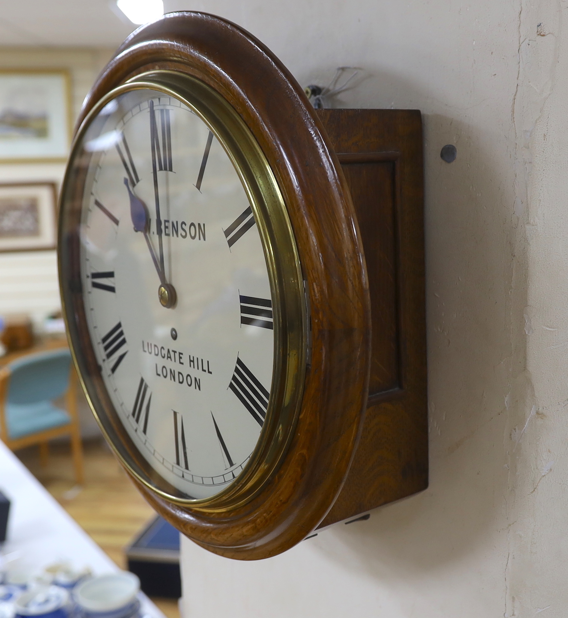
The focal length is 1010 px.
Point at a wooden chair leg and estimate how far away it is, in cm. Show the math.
Location: (75, 427)
Edges: (72, 363), (79, 484)
Size in the image = √((79 - 72)² + (484 - 363)²) = 121 px
True size ≈ 48.1 cm
Depth = focal length · true size / size in the image = 1010 · 48.1 / 121 = 401.5 cm
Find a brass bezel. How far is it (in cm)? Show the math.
Location: (278, 277)
Edges: (179, 74), (228, 506)
Size in the image = √((228 - 179)² + (506 - 74)²) = 435 px
True size ≈ 28.5 cm
Depth = focal length · true size / size in the image = 1010 · 28.5 / 435 = 66.2 cm
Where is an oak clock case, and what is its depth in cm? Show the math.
Location: (244, 290)
Edges: (181, 16), (300, 539)
Size in the image = √((300 - 181)² + (539 - 16)²) = 536 px
True size ≈ 37.6 cm
Depth = focal length · true size / size in the image = 1010 · 37.6 / 536 = 70.9 cm
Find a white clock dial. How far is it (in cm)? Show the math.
Location: (195, 265)
Edges: (142, 92), (210, 494)
Size in the image = √((210 - 142)² + (494 - 92)²) = 408 px
True size ≈ 31.1 cm
Depth = focal length · true size / size in the image = 1010 · 31.1 / 408 = 77.0 cm
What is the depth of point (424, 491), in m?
0.752
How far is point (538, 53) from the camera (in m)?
0.645
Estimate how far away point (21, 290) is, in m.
4.377
